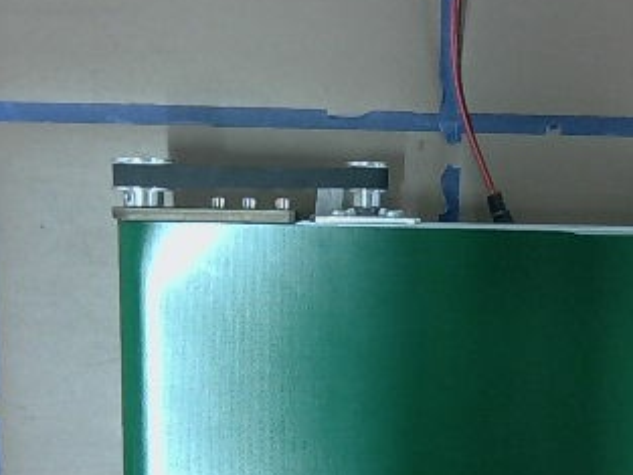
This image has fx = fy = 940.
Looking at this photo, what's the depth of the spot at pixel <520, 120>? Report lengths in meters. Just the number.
0.476
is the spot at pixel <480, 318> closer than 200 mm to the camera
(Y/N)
N
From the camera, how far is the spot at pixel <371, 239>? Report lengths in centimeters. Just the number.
41.4
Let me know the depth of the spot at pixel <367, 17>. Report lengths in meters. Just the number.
0.476
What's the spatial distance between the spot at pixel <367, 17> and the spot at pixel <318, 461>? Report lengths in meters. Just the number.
0.220
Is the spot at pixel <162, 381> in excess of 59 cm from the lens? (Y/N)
N
